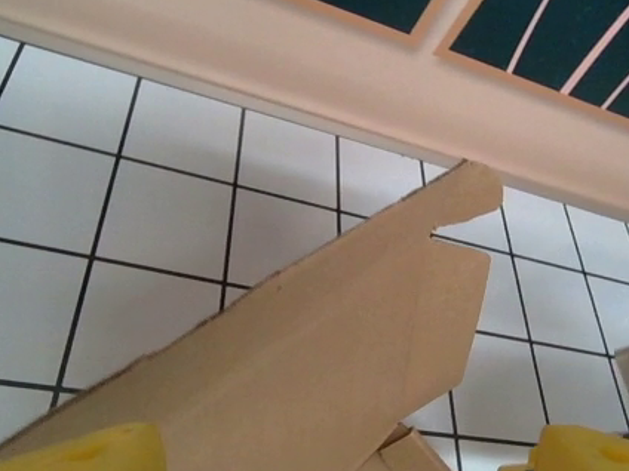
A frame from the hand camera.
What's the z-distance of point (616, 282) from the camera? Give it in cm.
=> 65.4
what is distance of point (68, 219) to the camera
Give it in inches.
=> 17.6
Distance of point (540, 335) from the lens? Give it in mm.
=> 565
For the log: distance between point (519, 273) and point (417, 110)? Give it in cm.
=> 20.5
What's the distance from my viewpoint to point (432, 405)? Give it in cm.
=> 47.7
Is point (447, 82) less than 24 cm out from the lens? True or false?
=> false
